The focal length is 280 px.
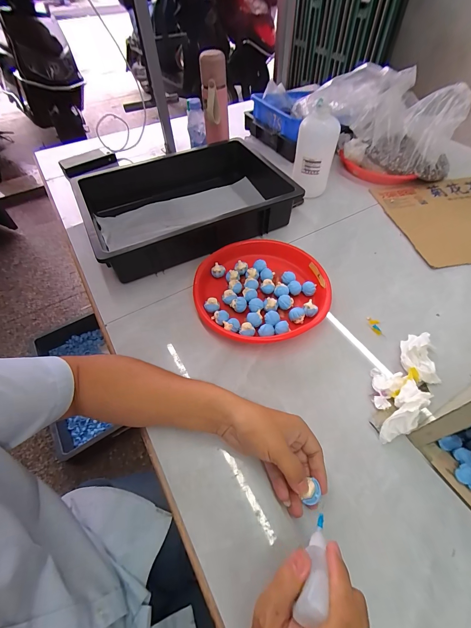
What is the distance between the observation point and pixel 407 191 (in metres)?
0.75

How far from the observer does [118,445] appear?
1.06m

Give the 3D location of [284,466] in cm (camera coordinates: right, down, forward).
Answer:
(5.5, 17.2, 32.1)

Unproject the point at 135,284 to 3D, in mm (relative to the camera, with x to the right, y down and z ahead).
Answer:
(-206, -61, 584)

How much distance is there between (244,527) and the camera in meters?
0.35

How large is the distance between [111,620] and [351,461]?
33.8cm

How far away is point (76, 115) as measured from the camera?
6.562ft

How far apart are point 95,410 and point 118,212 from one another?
1.679 ft

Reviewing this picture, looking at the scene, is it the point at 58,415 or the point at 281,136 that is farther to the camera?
the point at 281,136

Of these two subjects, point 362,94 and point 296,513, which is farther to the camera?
point 362,94

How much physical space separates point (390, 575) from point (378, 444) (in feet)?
0.45

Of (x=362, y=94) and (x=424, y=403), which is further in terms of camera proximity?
(x=362, y=94)

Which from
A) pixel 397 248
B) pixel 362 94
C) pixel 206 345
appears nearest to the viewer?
pixel 206 345

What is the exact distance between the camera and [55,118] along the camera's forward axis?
200.1cm

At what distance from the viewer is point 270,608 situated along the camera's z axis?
0.24 m

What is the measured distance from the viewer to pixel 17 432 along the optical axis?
0.33 meters

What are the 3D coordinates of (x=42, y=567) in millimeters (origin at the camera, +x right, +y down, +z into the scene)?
(-201, 264, 295)

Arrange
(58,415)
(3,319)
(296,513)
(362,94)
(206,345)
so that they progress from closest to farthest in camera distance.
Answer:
(296,513), (58,415), (206,345), (362,94), (3,319)

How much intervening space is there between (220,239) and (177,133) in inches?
25.70

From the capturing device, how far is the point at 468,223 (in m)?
0.67

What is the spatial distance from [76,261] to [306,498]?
1.970 feet

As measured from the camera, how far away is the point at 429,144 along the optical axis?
29.02 inches

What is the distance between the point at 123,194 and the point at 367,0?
2.10 m
